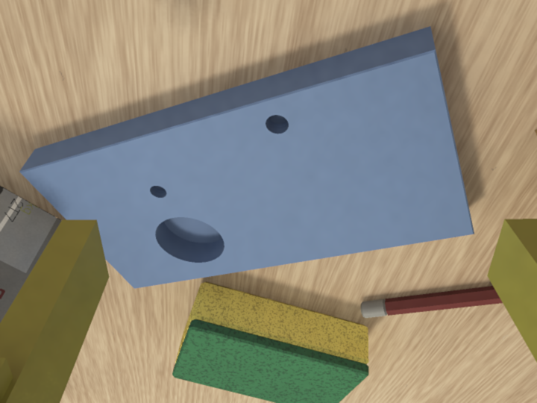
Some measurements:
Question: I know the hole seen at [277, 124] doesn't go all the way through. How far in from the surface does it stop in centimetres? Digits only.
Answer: 0.6

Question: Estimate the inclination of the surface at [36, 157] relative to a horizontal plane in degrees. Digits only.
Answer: 90

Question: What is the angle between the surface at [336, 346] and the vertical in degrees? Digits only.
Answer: 0

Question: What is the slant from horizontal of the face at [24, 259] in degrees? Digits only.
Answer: 90

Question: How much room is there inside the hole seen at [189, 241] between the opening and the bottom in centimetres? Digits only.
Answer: 1.2

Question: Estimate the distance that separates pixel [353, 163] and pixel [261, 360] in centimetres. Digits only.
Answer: 13.3

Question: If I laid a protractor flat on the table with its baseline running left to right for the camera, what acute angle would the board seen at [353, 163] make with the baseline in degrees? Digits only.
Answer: 23

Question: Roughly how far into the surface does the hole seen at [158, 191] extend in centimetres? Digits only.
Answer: 0.5

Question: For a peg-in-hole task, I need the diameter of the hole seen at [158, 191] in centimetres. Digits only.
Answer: 0.7

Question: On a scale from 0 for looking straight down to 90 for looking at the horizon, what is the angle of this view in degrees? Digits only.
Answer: 46

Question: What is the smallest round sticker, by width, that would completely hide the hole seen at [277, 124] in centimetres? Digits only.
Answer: 0.8

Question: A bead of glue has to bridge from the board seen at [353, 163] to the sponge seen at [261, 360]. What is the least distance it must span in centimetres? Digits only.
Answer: 1.9

